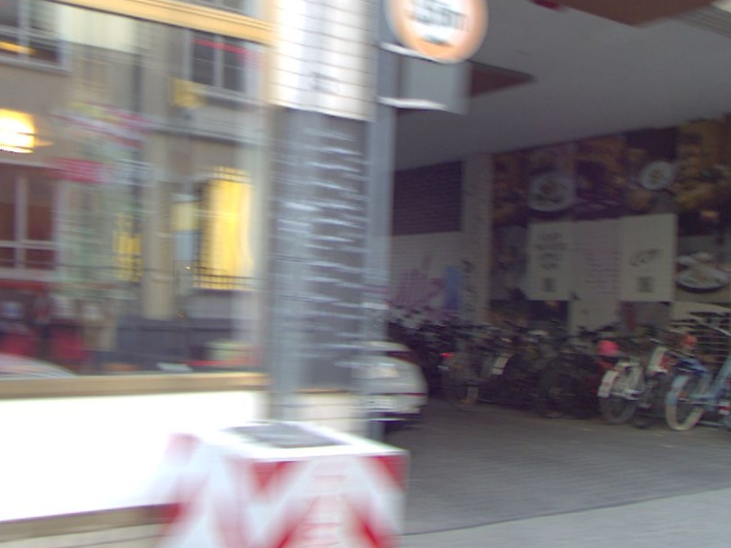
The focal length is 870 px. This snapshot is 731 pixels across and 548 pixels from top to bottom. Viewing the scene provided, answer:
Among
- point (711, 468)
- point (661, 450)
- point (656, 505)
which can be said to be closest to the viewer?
point (656, 505)

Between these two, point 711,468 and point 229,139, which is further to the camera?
point 711,468

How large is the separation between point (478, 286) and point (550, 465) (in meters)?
7.99

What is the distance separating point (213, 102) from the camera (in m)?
5.18

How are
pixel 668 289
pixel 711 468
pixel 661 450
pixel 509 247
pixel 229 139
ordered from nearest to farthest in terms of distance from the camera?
pixel 229 139 → pixel 711 468 → pixel 661 450 → pixel 668 289 → pixel 509 247

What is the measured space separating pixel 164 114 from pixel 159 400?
2461 mm

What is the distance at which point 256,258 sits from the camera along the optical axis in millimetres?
4869

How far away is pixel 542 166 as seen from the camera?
48.8ft

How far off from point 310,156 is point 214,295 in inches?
37.8

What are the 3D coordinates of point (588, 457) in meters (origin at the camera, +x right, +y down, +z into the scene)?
(1.97, 1.60, 8.21)

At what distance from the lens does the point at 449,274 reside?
53.7ft

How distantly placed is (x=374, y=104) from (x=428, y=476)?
10.4 ft

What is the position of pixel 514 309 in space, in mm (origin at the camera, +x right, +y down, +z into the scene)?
(2411, 591, 15180)

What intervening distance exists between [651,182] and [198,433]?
10.6m

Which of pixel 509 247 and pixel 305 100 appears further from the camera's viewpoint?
pixel 509 247

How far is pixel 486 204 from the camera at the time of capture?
15772mm

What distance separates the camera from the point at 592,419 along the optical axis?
11.2m

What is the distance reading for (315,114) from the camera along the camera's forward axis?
515cm

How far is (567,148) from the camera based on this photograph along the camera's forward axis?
1458 cm

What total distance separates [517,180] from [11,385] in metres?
12.2

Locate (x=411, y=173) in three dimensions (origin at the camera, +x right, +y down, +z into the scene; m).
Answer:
(0.80, -1.82, 17.22)

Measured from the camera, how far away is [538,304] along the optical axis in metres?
14.9

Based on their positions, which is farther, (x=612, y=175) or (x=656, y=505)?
(x=612, y=175)
